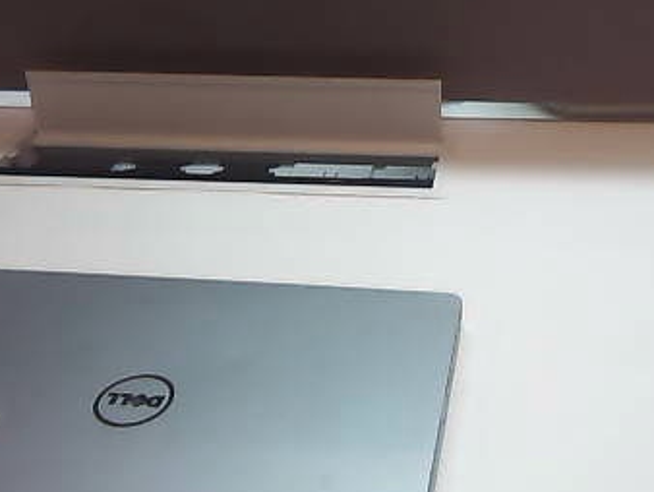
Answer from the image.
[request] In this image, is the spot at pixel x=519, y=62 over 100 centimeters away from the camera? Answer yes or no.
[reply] no
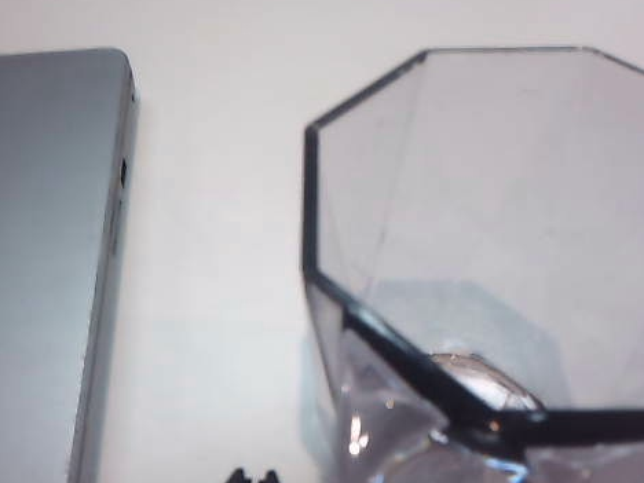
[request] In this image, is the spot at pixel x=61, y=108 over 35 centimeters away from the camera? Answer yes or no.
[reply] no
